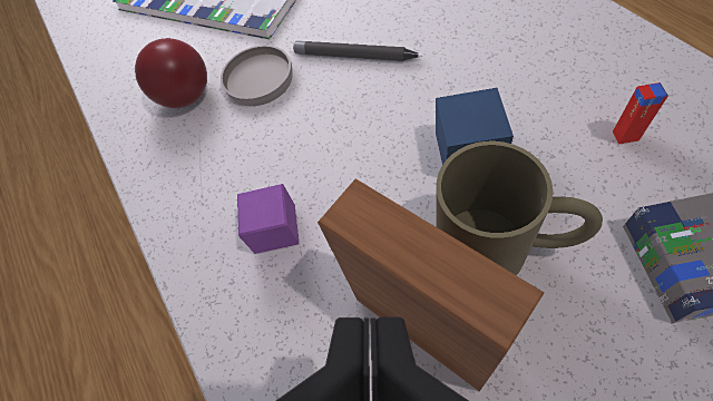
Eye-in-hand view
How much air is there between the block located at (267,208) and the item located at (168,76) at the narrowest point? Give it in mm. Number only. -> 139
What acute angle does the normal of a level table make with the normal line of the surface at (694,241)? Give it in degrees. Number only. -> 0
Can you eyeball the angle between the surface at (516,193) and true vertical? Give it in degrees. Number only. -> 0
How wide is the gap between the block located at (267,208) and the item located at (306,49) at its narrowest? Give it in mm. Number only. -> 173
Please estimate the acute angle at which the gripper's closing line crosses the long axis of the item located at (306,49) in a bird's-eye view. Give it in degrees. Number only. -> 15
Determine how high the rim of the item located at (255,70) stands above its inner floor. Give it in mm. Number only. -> 10
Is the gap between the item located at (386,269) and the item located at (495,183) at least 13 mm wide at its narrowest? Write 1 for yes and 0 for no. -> 1
